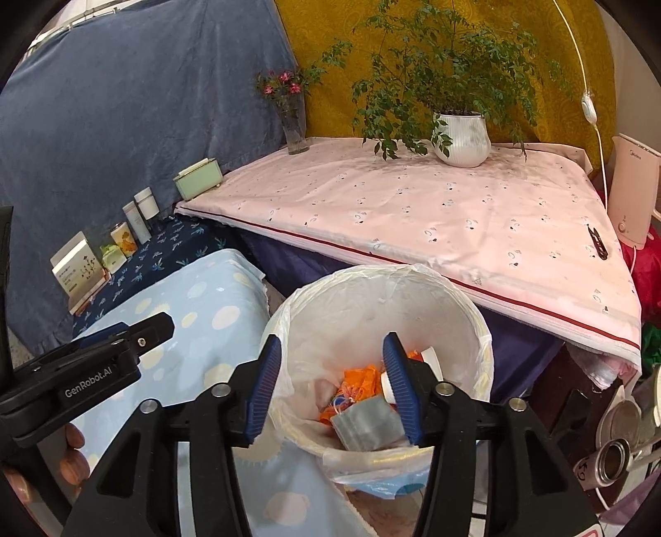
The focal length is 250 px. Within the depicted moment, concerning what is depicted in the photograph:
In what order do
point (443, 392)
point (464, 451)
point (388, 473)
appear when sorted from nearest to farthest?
point (464, 451) < point (443, 392) < point (388, 473)

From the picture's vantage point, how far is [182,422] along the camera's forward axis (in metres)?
0.06

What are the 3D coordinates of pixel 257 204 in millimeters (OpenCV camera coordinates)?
(-175, -171, 565)

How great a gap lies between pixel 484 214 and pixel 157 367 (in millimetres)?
570

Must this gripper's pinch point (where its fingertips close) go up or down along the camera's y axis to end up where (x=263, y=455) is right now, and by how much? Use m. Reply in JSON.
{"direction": "down", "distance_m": 0.132}

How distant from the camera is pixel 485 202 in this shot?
391 millimetres

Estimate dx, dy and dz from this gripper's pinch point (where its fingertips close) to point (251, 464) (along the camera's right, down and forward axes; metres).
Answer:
(-0.078, 0.141, 0.057)

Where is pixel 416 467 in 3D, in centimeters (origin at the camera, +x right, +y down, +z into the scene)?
(8.9, 20.2, 20.6)

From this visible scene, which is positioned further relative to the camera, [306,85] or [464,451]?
[306,85]

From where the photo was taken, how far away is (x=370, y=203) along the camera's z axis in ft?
1.54

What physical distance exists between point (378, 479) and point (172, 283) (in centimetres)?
52.2

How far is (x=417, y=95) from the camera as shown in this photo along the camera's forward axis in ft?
1.65

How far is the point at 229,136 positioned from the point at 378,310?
42.65 inches

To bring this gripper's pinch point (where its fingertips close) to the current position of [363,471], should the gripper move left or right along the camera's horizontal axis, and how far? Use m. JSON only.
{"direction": "right", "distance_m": 0.024}

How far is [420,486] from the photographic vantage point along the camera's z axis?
187 mm

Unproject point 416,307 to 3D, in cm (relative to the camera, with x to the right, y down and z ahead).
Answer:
(11.7, 4.3, 34.3)

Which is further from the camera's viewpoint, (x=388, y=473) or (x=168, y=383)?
(x=168, y=383)

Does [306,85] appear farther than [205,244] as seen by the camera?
Yes

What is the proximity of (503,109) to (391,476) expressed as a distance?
0.62 meters

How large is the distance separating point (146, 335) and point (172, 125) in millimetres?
1099

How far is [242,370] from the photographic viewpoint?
8.7 centimetres

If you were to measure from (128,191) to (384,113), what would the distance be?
3.311 feet

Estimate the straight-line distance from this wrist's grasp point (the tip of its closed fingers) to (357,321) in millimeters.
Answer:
265

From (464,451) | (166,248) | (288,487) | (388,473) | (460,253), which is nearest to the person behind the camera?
(464,451)

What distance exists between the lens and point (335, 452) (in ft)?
0.57

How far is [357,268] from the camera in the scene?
1.137 feet

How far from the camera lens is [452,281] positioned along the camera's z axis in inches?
11.26
